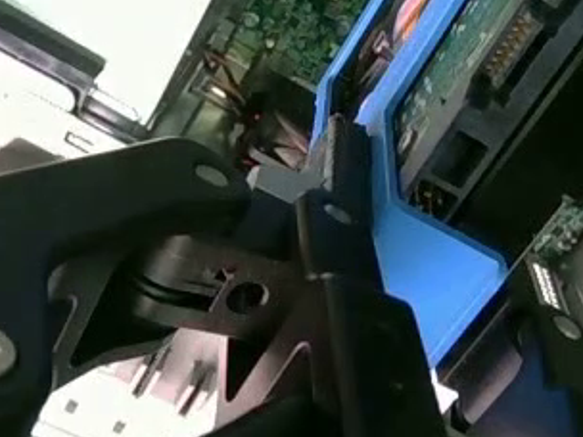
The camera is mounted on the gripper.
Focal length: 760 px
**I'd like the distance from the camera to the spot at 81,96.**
29.1 cm

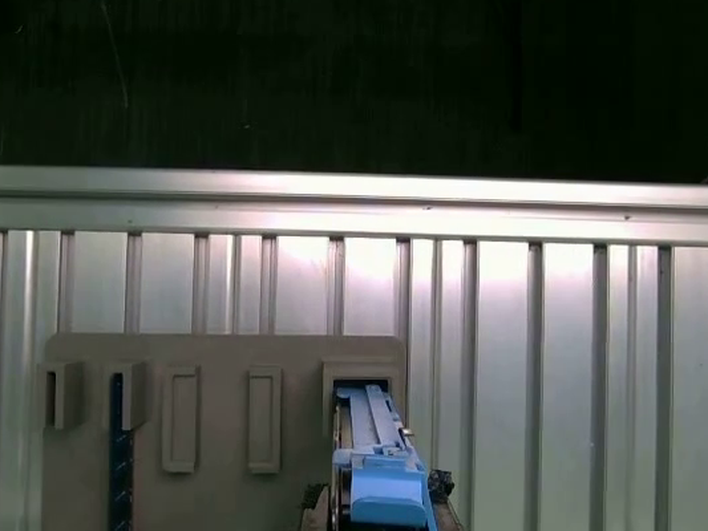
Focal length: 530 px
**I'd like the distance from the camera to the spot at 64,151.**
111.7 cm

